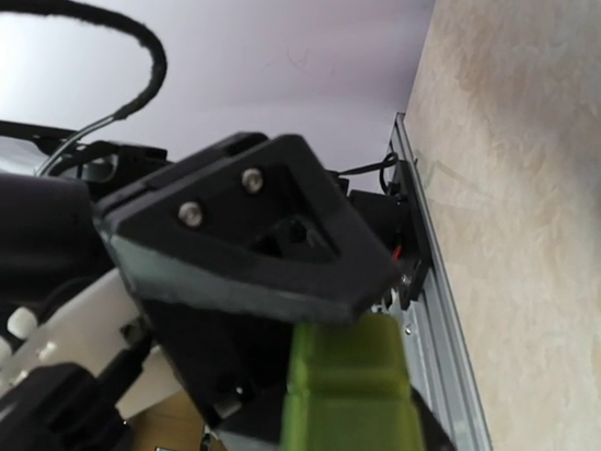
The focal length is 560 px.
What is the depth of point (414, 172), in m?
0.610
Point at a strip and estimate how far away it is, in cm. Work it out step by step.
Location: (348, 397)
Endpoints: (286, 393), (412, 393)
Span in pixels = 412 - 286 = 126 px
Physical span ~ 2.4 cm
Depth = focal length * physical span / span in pixels = 560 * 2.4 / 126 = 10.7 cm
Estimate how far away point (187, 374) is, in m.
0.162
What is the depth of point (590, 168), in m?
0.256
